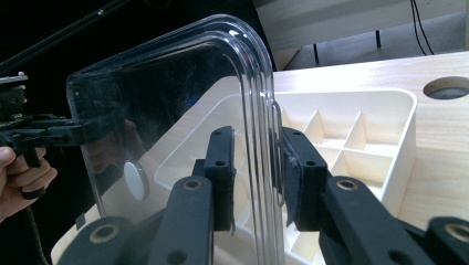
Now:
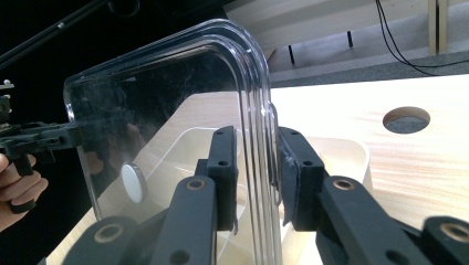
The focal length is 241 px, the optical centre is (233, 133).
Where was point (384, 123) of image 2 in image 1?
[424, 92]
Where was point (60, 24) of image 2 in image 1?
[100, 12]
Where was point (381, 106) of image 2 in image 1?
[421, 78]
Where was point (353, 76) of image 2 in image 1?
hidden
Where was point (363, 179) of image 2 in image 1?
[411, 121]
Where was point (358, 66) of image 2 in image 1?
hidden
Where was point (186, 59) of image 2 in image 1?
moved
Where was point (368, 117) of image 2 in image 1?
[408, 88]
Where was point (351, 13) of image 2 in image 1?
[382, 12]
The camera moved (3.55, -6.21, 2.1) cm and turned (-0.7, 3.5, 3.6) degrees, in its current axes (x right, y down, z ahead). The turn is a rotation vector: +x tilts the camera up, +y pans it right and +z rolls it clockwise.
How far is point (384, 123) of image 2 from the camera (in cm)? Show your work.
Same point in image 1: (424, 92)
Lens distortion: small
Corrected for the turn = (424, 92) rotated by (0.7, -3.5, -3.6) degrees = (399, 80)
Parallax in y = 80 - 123 = -43 px
Pixels from centre = 80 - 133 = -53 px
Depth = (focal length * move down - pixels from centre * move ahead) / parallax = (241 * (-6.21) - (-53) * 2.1) / (-43) = (-1496.61 - (-111.3)) / (-43) = -1385.31 / (-43) = 32.2 cm
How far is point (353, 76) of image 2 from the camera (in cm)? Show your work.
Same point in image 1: hidden, so can't triangulate
Depth by eye ~ 142.2 cm
